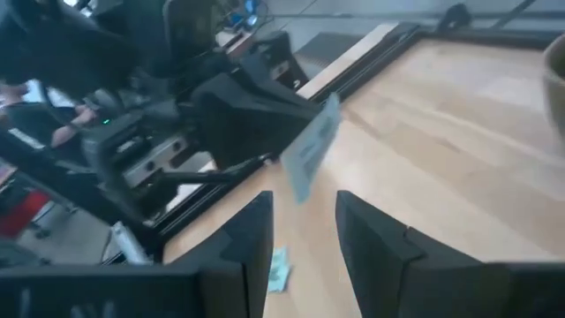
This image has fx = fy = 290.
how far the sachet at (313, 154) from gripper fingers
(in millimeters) 48 mm
